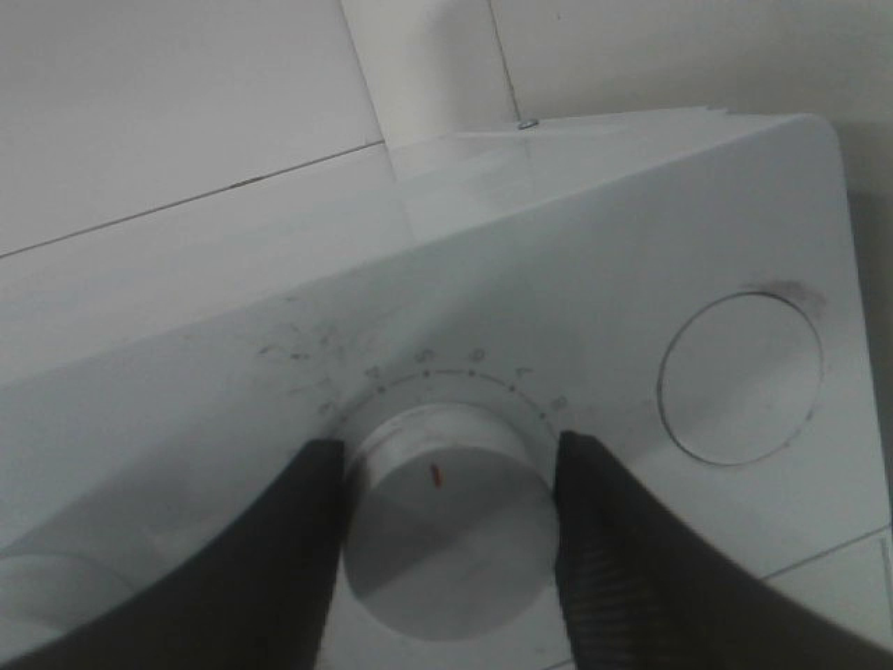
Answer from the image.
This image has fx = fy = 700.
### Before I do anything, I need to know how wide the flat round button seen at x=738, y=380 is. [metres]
Approximately 0.035 metres.

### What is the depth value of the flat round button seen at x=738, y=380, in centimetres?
Close to 13.5 centimetres.

